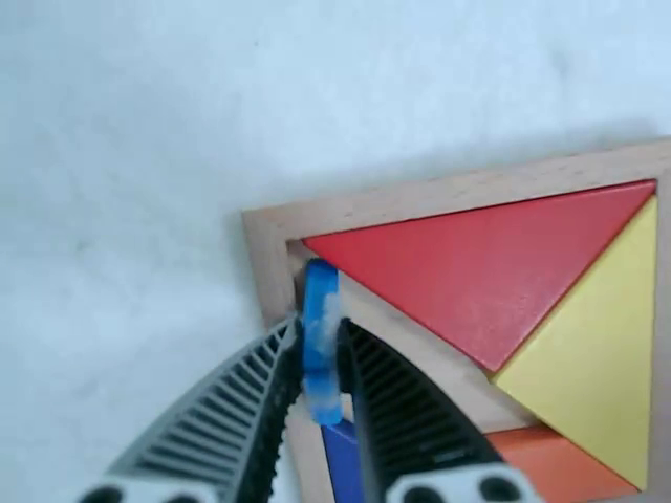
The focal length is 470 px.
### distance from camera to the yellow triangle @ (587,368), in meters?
Roughly 0.143 m.

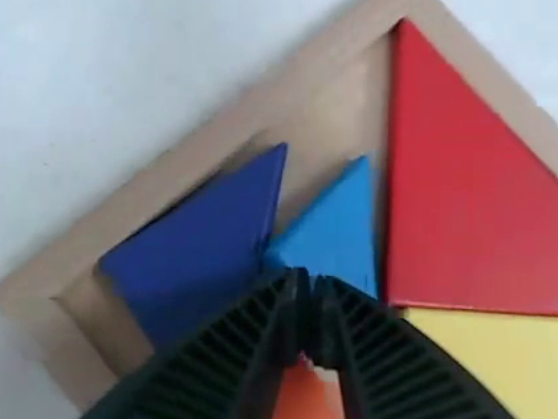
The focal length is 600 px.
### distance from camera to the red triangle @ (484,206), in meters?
Roughly 0.136 m.

